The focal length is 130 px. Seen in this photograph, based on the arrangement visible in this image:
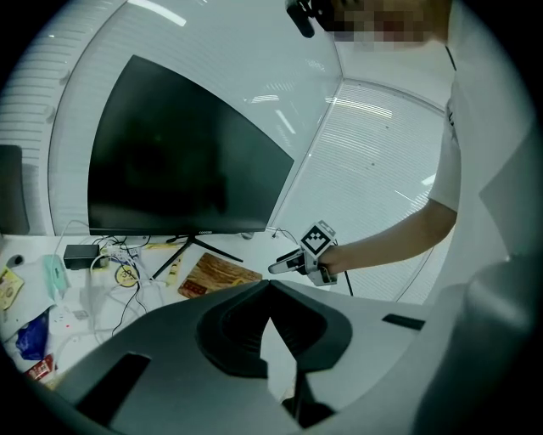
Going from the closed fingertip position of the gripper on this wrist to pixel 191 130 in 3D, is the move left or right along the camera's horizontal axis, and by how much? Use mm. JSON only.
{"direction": "left", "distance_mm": 178}

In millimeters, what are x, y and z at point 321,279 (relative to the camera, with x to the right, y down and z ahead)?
(129, 160, 295)

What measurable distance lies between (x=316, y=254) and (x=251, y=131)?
1.217ft

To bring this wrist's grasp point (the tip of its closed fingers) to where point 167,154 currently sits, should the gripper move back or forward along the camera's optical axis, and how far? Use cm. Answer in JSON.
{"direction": "forward", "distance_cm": 9.6}

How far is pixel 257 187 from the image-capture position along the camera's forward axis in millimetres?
454

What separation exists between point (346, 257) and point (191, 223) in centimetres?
41.3

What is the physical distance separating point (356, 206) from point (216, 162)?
90.9cm

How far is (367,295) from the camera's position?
72.2 cm

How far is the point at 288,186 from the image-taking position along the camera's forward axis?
1046 millimetres

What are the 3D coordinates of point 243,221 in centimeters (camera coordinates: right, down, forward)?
(-10.3, 1.5, 48.7)

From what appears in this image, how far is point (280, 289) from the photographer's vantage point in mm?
86

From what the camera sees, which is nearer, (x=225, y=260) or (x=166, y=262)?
(x=166, y=262)

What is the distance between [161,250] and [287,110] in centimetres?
87.3

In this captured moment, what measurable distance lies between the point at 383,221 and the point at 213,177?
1012mm

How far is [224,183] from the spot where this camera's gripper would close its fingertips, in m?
0.313

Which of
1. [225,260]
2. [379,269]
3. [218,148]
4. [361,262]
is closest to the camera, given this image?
[361,262]

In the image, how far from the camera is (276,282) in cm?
9.8

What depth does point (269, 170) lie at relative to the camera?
0.456 m

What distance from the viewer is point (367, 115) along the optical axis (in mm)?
728

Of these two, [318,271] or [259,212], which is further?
[259,212]

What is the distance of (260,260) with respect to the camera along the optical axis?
1.874 ft

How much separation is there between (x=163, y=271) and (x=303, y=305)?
15.49 inches

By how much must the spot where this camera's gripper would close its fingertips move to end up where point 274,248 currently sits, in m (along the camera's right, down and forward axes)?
(0.015, 0.134, 0.644)

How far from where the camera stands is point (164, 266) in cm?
28.7

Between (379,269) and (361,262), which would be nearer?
(361,262)

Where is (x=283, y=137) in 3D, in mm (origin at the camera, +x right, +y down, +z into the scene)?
(79, -479, 689)

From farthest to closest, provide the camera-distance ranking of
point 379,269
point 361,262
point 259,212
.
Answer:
1. point 379,269
2. point 259,212
3. point 361,262
